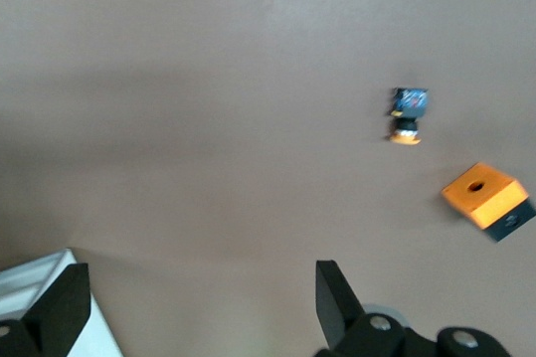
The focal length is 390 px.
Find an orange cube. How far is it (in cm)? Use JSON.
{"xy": [486, 194], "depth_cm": 52.3}
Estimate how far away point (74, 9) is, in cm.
51.3
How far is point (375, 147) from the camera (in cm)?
56.9
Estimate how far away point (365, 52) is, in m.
0.535
